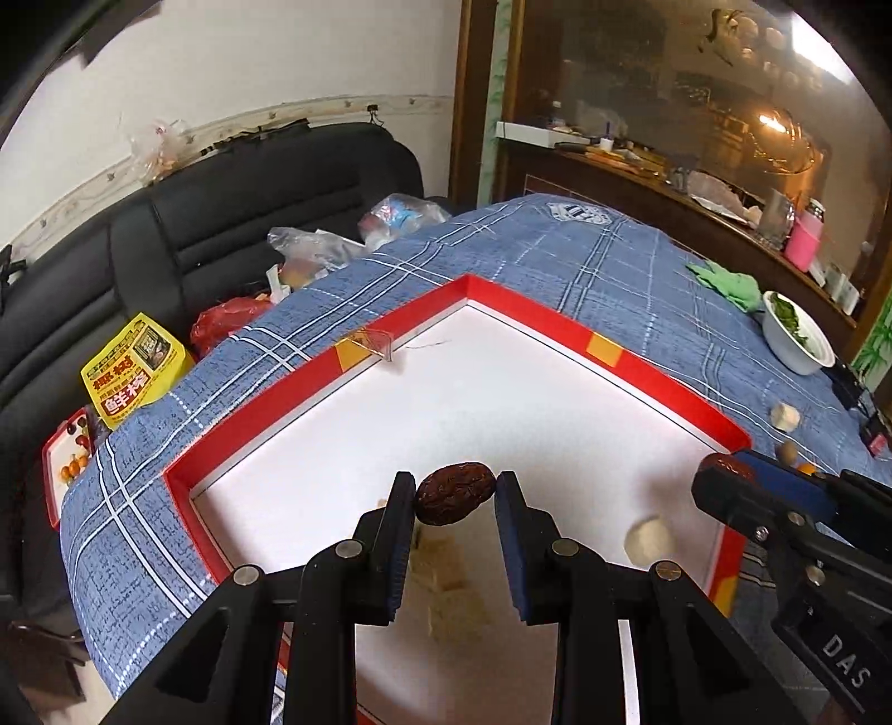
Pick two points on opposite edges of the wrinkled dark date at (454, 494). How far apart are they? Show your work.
True size ~ 1.9 cm
Edges: (438, 469), (468, 515)
Apparent size = sqrt((468 - 438)**2 + (515 - 469)**2) = 55 px
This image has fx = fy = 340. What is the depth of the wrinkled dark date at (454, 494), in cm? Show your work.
Distance from the camera = focal length * true size / apparent size = 340 * 1.9 / 55 = 11.7 cm
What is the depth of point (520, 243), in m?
0.391
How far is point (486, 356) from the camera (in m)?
0.242
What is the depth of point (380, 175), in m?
0.975
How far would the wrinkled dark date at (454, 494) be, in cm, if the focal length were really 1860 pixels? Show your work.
Distance from the camera = focal length * true size / apparent size = 1860 * 1.9 / 55 = 64.3 cm
